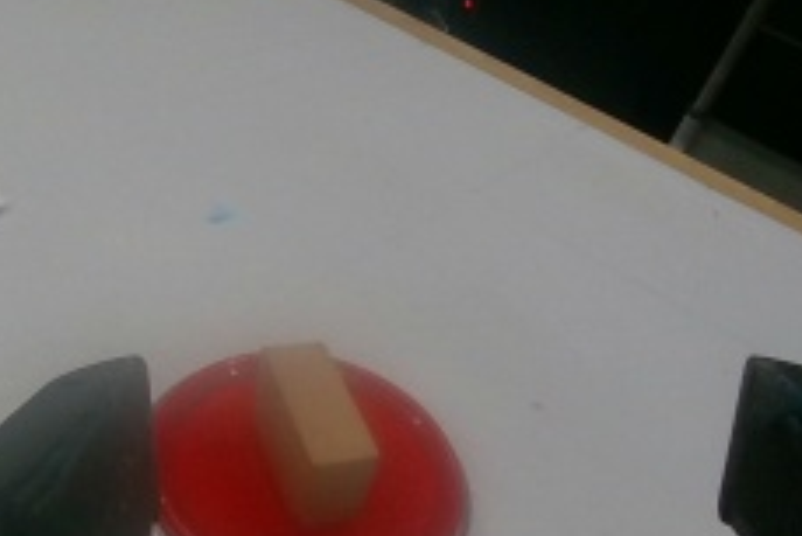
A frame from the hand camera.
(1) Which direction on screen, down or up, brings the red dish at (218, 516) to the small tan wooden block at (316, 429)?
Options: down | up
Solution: up
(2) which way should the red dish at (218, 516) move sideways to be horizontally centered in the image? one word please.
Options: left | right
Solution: right
